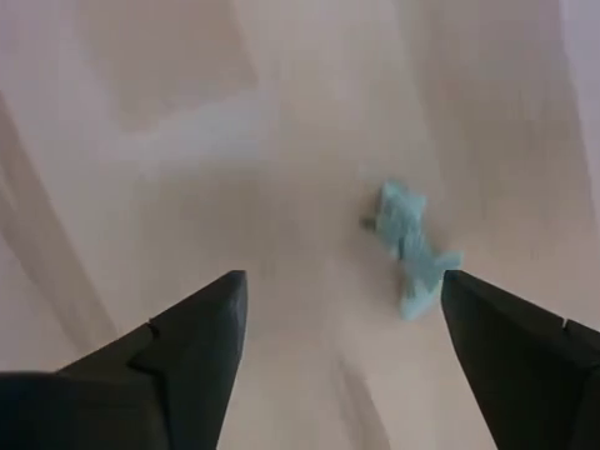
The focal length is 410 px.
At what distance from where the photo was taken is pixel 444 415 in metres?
0.183

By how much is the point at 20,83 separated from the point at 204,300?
101 mm

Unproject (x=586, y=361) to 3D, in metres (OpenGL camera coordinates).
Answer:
(0.044, -0.021, -0.060)

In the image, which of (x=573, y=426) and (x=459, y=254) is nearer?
(x=573, y=426)

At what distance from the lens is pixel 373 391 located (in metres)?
0.178

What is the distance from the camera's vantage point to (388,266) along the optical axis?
15.4 cm

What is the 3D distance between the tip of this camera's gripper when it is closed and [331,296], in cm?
5.2

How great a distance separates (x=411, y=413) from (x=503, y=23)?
160mm

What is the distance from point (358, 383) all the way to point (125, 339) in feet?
0.424

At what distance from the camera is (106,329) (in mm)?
164

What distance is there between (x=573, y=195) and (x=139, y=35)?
158 mm

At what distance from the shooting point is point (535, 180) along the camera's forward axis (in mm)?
143

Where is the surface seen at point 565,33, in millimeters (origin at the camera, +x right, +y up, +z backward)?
(84, 61, -125)

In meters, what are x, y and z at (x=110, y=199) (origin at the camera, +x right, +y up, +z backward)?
(-0.066, 0.009, -0.145)

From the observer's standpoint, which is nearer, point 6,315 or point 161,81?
point 161,81

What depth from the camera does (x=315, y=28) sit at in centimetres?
12.5

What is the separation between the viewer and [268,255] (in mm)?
153

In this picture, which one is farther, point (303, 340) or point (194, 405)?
point (303, 340)

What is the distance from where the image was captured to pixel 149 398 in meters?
0.056

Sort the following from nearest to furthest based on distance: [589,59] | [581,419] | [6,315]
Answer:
1. [581,419]
2. [589,59]
3. [6,315]

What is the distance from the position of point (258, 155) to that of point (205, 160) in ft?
0.059

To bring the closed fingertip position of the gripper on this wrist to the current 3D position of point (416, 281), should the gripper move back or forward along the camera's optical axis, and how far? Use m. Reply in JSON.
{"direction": "forward", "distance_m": 0.041}

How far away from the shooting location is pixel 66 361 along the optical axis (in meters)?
0.168

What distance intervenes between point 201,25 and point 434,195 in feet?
0.312

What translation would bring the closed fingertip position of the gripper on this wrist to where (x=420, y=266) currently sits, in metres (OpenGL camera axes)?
(0.029, 0.003, -0.039)

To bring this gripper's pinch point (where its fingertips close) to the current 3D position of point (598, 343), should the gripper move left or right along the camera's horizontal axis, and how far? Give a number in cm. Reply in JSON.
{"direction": "right", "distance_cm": 3.5}

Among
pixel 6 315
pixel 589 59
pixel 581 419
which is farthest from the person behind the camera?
pixel 6 315
